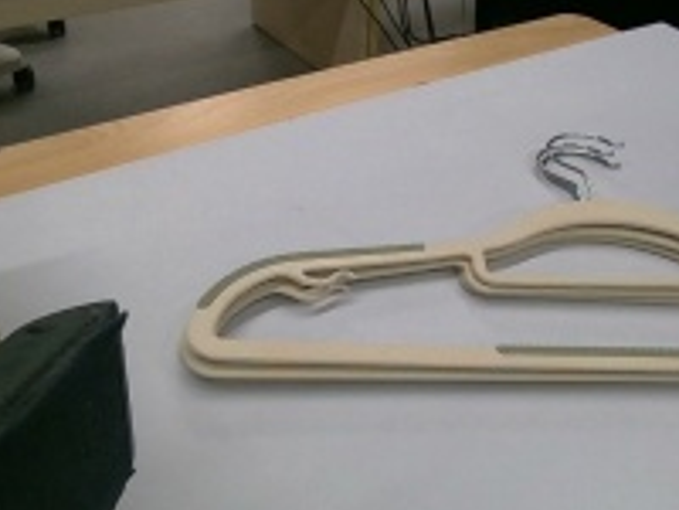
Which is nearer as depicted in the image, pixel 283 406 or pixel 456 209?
pixel 283 406

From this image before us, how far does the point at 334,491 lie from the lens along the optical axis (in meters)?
0.277

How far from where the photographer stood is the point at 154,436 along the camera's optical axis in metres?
0.296

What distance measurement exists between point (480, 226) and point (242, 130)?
0.203m

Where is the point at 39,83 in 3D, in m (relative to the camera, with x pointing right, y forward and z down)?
(-0.758, 1.912, -0.432)

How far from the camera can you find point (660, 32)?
2.162 feet

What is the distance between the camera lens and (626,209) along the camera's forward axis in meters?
0.416

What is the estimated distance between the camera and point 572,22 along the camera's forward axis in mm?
731

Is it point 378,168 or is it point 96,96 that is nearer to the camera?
point 378,168

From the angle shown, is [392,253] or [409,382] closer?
[409,382]

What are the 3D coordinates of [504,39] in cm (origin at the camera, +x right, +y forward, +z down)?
(15.3, 68.7, -19.9)

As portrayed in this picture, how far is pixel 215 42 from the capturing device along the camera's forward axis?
213.6 cm

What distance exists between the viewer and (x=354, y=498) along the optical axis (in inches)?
10.80

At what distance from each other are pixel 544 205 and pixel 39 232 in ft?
0.938

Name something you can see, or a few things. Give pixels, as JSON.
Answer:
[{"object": "hangers", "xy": [497, 362]}]

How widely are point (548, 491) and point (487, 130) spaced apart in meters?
0.288

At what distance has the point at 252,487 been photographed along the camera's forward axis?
0.910 ft

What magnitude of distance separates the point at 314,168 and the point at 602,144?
0.646ft
